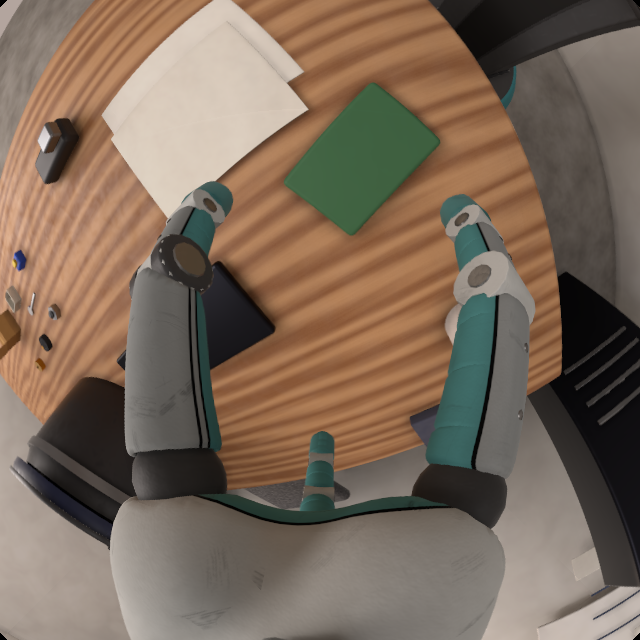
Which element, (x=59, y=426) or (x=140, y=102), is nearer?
(x=140, y=102)

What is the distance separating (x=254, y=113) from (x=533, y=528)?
199.6cm

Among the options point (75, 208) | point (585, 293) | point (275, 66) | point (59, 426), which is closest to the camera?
point (275, 66)

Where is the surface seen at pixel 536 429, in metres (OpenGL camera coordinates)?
(1.426, -0.721, -1.268)

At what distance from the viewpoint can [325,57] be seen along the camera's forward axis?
0.811ft

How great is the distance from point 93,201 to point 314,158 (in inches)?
17.35

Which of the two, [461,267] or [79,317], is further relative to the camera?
[79,317]

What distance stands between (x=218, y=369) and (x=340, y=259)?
352mm

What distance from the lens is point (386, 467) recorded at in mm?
1815

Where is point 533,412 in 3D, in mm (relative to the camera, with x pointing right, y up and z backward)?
(1466, -635, -1368)

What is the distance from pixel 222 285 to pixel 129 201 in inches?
9.64

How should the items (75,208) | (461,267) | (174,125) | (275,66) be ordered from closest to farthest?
(461,267) < (275,66) < (174,125) < (75,208)

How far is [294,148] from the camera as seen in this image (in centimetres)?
32.5

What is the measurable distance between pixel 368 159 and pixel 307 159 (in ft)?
0.27

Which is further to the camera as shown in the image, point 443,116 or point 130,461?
point 130,461

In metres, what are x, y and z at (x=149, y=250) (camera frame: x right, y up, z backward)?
(-0.313, 0.127, -0.415)

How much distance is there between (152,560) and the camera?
2.1cm

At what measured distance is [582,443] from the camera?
1.796 feet

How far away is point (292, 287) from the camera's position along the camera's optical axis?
1.441 ft

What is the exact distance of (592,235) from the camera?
3.047ft

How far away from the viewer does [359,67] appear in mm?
253

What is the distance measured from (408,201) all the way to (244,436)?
68.3cm

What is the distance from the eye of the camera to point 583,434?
54.3 cm
